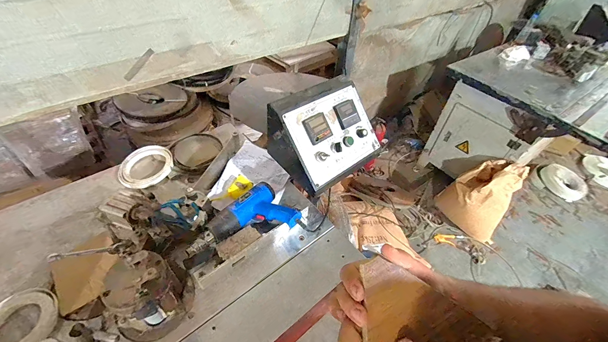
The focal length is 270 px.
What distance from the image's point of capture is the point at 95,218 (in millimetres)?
764

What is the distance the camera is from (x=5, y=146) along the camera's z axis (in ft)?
3.596

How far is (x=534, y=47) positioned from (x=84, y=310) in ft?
8.311

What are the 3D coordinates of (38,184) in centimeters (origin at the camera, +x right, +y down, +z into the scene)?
(-128.6, 6.8, 129.5)

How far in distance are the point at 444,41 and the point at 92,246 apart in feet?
8.329

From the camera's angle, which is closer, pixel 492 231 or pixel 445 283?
pixel 445 283

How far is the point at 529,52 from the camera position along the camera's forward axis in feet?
5.628

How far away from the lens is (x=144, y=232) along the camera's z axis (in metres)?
0.657

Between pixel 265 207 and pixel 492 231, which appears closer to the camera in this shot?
pixel 265 207

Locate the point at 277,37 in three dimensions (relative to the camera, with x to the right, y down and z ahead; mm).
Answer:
(-122, -609, 1216)

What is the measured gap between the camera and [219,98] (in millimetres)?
1836

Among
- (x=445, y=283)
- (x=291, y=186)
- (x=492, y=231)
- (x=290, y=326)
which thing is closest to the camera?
(x=445, y=283)

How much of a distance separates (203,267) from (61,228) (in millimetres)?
437

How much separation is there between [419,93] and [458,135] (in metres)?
0.780

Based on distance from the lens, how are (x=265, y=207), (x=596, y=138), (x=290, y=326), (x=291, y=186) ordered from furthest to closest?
(x=596, y=138), (x=291, y=186), (x=265, y=207), (x=290, y=326)

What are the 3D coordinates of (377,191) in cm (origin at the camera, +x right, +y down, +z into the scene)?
(46.2, 13.2, 168.6)

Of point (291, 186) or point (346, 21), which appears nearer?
point (291, 186)

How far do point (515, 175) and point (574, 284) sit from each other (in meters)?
0.751

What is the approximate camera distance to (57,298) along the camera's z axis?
613 millimetres

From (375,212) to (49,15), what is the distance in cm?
155.4

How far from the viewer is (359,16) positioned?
1385 mm

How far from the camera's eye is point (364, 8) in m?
1.368

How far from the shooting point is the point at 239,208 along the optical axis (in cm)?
71.5
